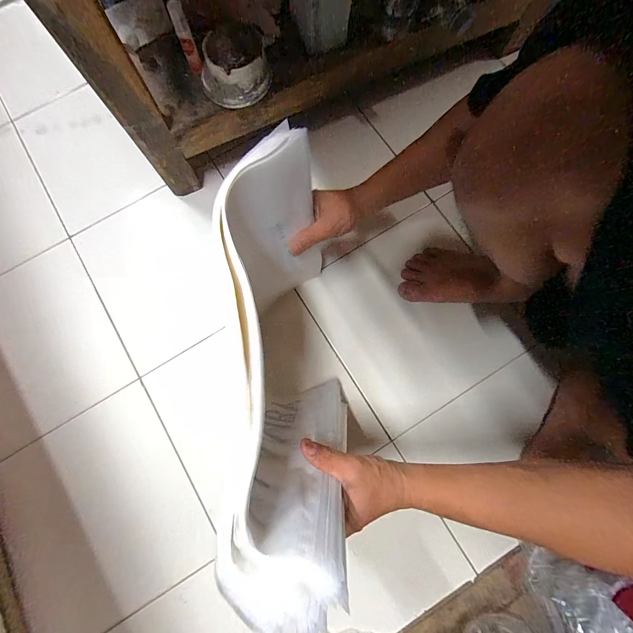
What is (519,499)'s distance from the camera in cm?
27.9

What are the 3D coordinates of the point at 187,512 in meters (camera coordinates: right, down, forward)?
(-0.203, 0.308, 0.481)

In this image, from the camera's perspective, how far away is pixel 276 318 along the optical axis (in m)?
0.523

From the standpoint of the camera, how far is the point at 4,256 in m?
0.608

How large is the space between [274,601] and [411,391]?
37.8 centimetres

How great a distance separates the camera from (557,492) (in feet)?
0.898

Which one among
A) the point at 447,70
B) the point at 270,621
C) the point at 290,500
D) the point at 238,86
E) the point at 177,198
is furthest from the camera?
the point at 447,70

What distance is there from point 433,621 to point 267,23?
0.922 meters

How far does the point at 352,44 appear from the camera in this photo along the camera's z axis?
0.474 metres

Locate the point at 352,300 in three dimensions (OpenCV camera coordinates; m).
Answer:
(0.060, -0.027, 0.544)

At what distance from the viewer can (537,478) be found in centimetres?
28.7

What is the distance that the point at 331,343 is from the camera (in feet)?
1.755

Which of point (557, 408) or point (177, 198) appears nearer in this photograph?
point (557, 408)

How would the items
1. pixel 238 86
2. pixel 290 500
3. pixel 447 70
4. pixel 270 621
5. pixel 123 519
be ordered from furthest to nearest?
pixel 447 70
pixel 123 519
pixel 238 86
pixel 290 500
pixel 270 621

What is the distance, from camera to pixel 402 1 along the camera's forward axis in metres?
0.443

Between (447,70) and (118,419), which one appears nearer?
(118,419)

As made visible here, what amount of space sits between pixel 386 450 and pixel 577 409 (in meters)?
0.286

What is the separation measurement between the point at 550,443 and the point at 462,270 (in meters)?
0.287

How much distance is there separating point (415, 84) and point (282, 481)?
0.733 metres

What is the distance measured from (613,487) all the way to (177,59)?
0.705 metres

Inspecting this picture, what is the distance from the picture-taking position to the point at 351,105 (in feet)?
1.921

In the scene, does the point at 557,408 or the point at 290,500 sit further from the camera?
the point at 557,408

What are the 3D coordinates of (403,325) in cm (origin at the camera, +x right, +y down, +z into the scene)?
(14.7, 1.6, 53.9)
